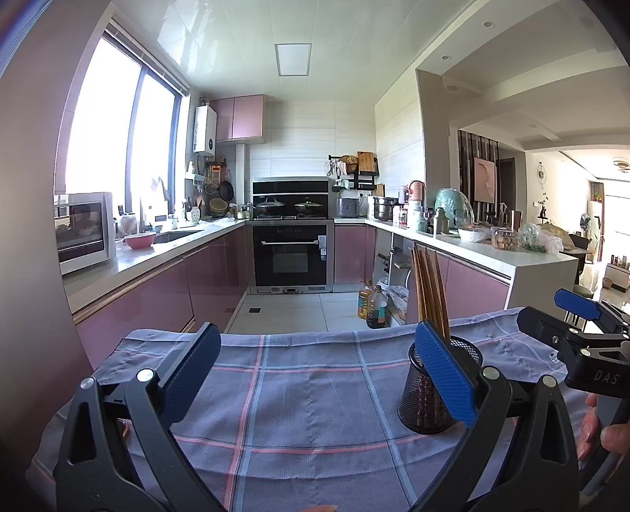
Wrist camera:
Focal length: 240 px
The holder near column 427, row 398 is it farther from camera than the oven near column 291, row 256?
no
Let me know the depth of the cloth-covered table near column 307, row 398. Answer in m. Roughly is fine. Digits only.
0.3
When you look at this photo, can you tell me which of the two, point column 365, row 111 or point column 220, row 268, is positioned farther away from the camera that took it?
point column 365, row 111
